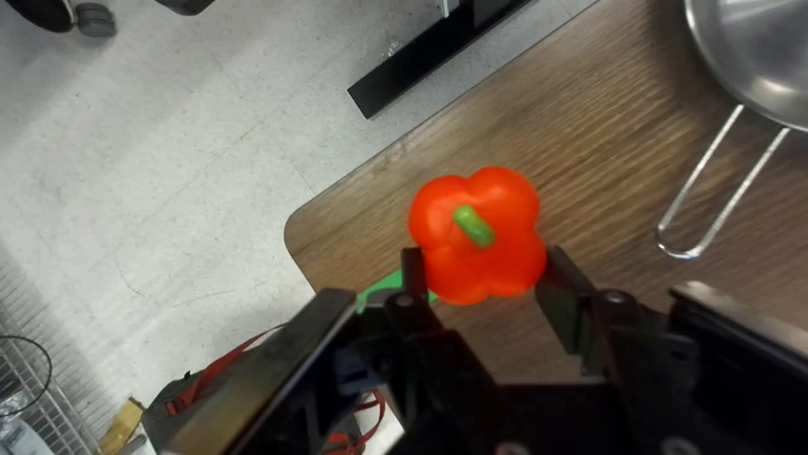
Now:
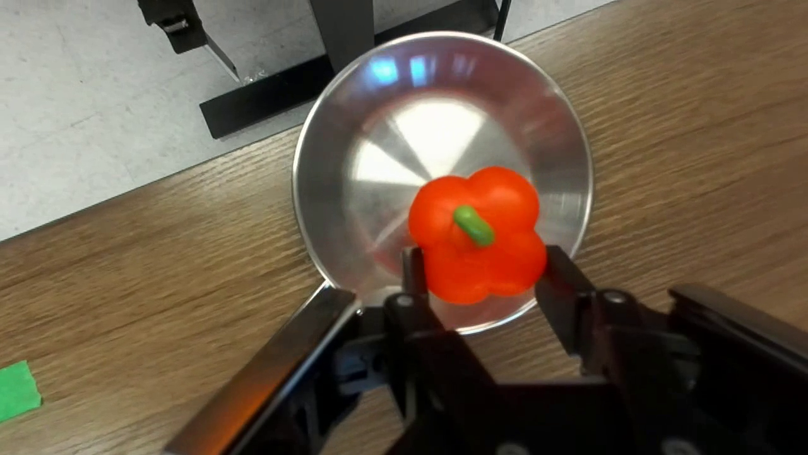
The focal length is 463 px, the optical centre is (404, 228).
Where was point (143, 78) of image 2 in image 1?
[291, 80]
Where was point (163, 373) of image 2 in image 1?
hidden
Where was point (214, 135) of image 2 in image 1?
[366, 115]
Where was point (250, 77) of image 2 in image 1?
[386, 52]
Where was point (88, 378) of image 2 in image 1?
hidden
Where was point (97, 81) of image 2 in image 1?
[253, 93]
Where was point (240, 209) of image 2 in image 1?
[601, 73]
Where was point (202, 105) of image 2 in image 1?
[349, 90]
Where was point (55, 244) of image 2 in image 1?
[429, 148]
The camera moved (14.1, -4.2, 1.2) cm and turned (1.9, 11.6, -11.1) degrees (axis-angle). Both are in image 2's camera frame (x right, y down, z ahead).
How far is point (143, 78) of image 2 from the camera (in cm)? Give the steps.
In image 1: (291, 80)
Lens distortion: small
Without the rotation = (291, 80) rotated by (-1.9, -11.6, 11.1) degrees = (220, 58)
Parallax in x = 220 − 143 = 77 px
Pixels from centre = 220 − 404 = -184 px
Depth = (focal length × move right − pixels from centre × move ahead) ÷ parallax = (463 × 14.1 − (-184) × 1.2) ÷ 77 = (6528.3 − (-220.8)) ÷ 77 = 6749.1 ÷ 77 = 87.7 cm
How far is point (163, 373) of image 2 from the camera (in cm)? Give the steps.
In image 1: hidden, so can't triangulate
Depth ≈ 23.0 cm
